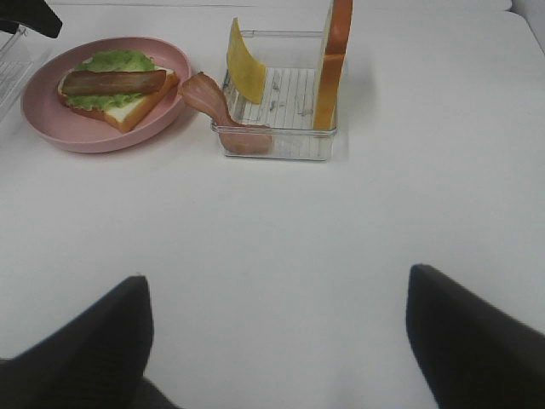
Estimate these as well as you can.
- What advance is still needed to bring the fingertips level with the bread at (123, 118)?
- About 392 millimetres
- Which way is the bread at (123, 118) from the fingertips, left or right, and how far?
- Left: 164 millimetres
